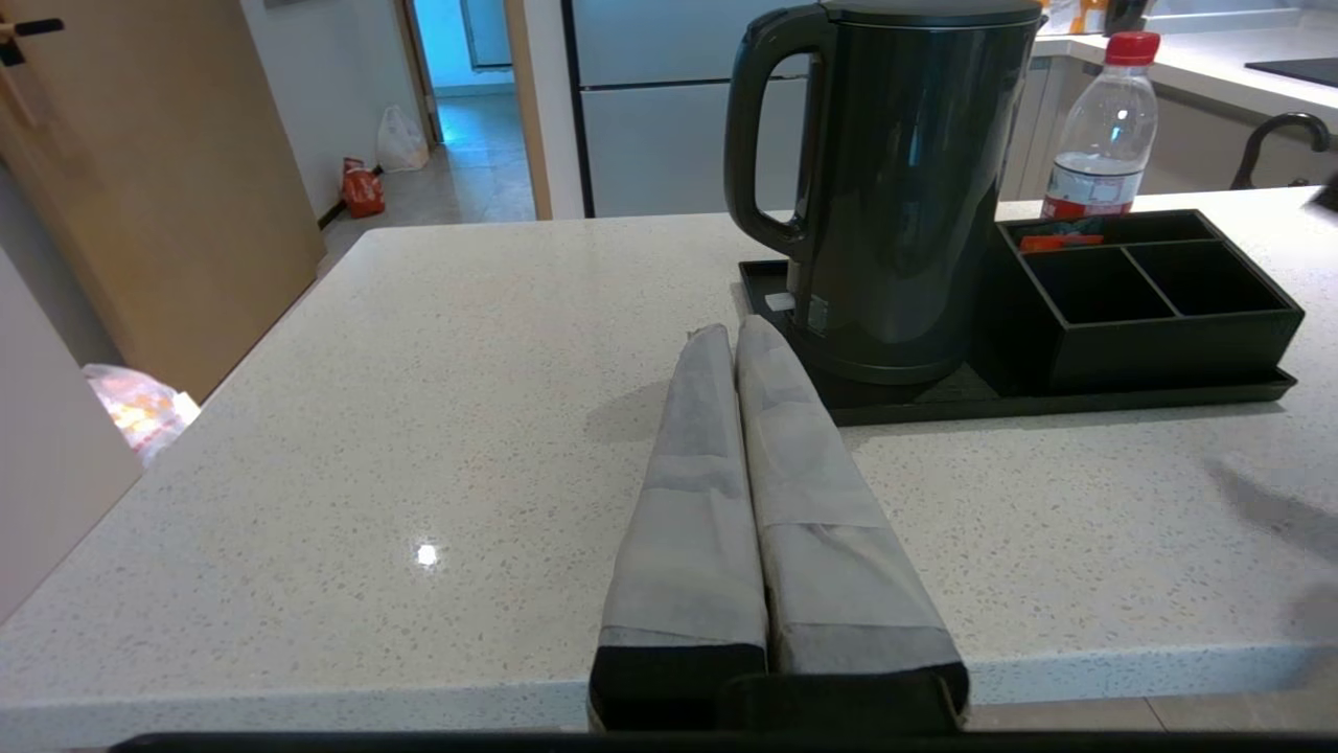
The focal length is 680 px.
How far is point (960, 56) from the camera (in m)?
0.382
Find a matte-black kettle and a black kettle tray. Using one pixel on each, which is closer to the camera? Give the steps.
Matte-black kettle: at (917, 61), depth ≈ 38.7 cm
Black kettle tray: at (977, 393), depth ≈ 49.8 cm
Depths: 38.7 < 49.8
Closer: matte-black kettle
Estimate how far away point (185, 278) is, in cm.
205.0
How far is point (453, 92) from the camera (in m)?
5.540
